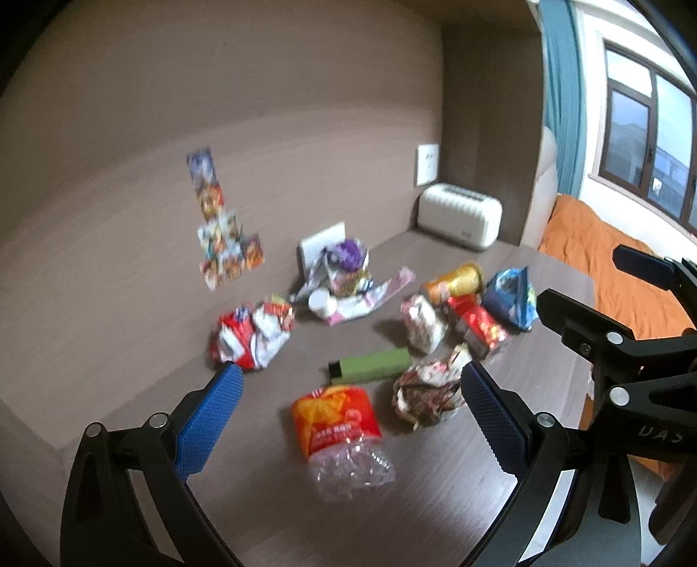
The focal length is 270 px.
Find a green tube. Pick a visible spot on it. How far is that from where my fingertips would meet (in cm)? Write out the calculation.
Where the fingertips would meet: at (347, 362), depth ≈ 13.1 cm
Green tube: at (372, 366), depth ≈ 27.6 cm
Forward = object depth - fingertip depth = 27.6 - 13.1 = 14.5 cm
Right of the fingertips ≈ 2.6 cm
Down from the fingertips ≈ 4.3 cm
Straight-line distance = sqrt(forward^2 + right^2 + down^2) = sqrt(14.5^2 + 2.6^2 + 4.3^2) = 15.3 cm
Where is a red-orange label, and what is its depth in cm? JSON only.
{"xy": [337, 436], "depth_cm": 19.6}
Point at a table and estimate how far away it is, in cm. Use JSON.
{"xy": [414, 515], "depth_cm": 18.7}
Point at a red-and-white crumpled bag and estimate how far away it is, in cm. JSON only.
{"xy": [252, 334], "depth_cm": 28.0}
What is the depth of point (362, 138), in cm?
33.4
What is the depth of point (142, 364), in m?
0.233
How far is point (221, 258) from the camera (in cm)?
26.8
